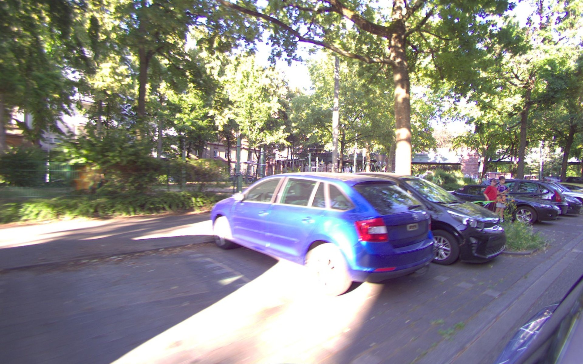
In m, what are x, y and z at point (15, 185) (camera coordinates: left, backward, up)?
(12.54, -13.89, -0.30)

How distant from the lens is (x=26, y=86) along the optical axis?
1047 cm

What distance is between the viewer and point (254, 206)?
192 inches

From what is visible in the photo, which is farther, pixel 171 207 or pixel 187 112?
pixel 187 112

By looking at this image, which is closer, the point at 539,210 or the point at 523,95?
the point at 539,210

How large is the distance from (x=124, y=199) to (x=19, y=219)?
2210 millimetres

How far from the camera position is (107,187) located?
8631 millimetres

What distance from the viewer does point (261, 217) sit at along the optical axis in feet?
15.2

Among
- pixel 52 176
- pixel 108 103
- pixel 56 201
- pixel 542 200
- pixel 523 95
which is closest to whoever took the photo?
pixel 56 201

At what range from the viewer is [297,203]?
164 inches

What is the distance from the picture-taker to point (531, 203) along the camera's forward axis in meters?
10.3

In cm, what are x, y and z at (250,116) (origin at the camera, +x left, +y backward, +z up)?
(358, -2883, 576)

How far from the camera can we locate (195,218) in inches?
320

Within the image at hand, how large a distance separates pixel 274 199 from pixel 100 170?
7028 mm

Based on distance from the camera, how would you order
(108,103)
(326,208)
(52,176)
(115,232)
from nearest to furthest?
(326,208), (115,232), (52,176), (108,103)

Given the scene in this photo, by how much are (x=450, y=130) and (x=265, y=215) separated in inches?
3386

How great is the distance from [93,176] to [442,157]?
6622 centimetres

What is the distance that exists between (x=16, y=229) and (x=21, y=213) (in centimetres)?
117

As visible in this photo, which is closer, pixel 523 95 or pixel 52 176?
pixel 52 176

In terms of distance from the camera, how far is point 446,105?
95.6 ft

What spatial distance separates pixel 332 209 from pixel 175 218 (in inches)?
216

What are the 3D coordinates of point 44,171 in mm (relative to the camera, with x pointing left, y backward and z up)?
(6249, -7733, 182)

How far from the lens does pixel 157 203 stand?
8.94 meters
